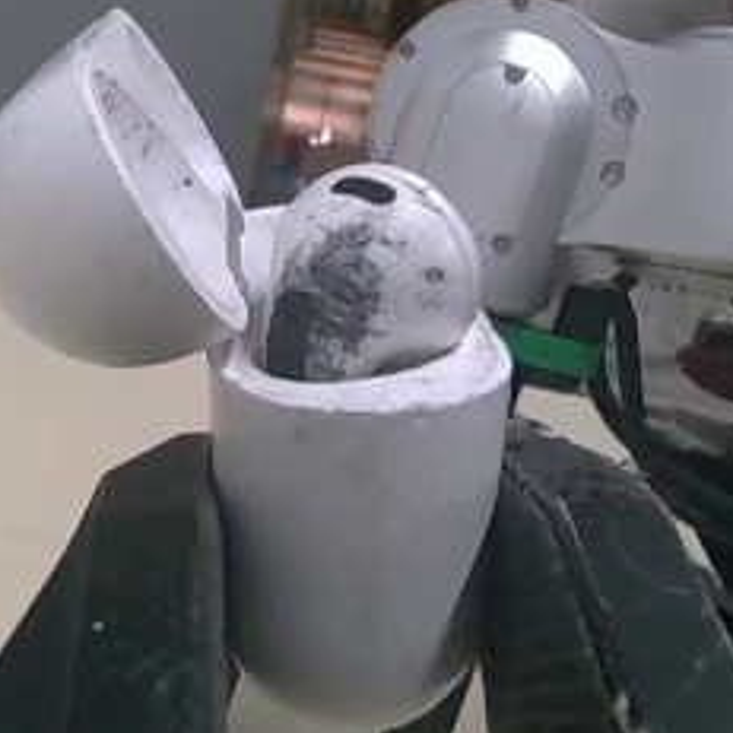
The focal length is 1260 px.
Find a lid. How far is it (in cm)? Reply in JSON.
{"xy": [99, 207], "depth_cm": 7.5}
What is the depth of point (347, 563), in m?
0.079
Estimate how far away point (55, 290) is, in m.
0.077
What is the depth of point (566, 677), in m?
0.068
